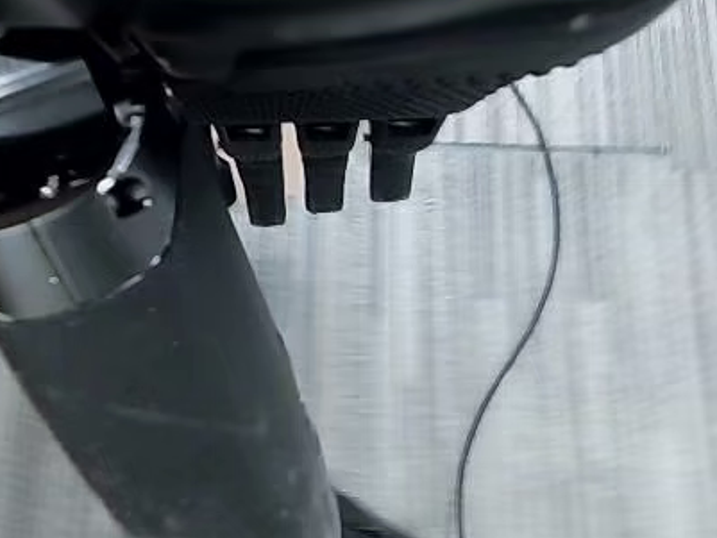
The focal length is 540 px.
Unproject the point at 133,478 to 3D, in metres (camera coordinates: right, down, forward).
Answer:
(-0.042, 0.039, 0.095)

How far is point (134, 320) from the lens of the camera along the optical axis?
73 mm

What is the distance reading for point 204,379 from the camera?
8.6 centimetres

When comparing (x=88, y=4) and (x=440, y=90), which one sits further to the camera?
(x=440, y=90)

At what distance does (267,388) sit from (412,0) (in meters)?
0.07

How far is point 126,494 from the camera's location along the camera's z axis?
9.8 cm

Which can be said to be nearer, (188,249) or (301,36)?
(301,36)

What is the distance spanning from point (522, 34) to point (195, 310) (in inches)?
2.16

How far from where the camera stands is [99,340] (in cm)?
7.2

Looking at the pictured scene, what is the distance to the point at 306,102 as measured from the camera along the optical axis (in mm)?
70

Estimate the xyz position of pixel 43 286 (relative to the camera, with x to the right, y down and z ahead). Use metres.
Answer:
(-0.041, 0.002, 0.065)

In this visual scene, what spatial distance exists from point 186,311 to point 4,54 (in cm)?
4.0

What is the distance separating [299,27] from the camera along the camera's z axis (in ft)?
0.17

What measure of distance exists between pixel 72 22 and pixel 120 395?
0.181ft

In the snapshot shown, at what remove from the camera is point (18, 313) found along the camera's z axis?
0.223 ft

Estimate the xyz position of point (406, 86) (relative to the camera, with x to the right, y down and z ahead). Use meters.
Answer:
(0.006, -0.023, 0.069)

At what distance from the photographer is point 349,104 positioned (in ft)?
0.24

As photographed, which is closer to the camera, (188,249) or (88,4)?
(88,4)

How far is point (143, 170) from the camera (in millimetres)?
66
